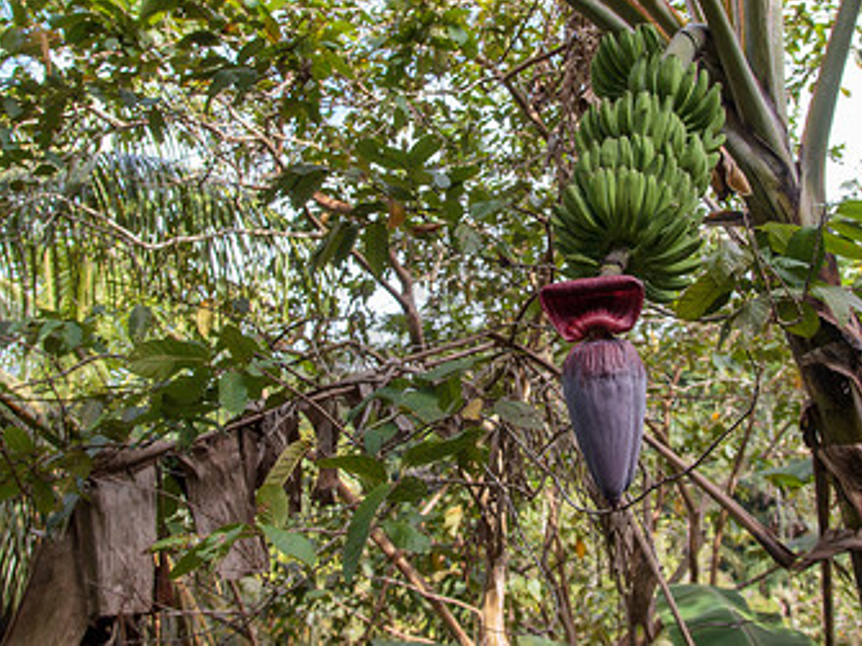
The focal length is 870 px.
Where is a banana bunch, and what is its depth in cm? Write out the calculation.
Position in the image: (641, 166)
Edges: (629, 274), (654, 32)
Apparent span = sqrt((654 - 629)^2 + (274 - 32)^2) = 243 px
Physical span ≈ 40.5 cm
Distance from the camera = focal length * physical span / apparent span = 870 * 40.5 / 243 = 145.0 cm
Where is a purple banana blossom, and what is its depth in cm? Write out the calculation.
Position in the image: (603, 374)
Edges: (590, 279), (616, 505)
Apparent span = sqrt((616 - 590)^2 + (505 - 279)^2) = 227 px
Physical span ≈ 32.9 cm
Distance from the camera = focal length * physical span / apparent span = 870 * 32.9 / 227 = 126.1 cm
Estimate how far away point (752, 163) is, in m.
2.04
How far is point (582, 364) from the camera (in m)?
1.27
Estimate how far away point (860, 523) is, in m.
1.87
